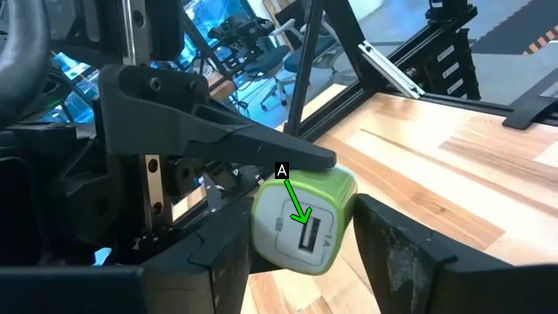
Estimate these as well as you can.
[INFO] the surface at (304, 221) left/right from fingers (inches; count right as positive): -0.1
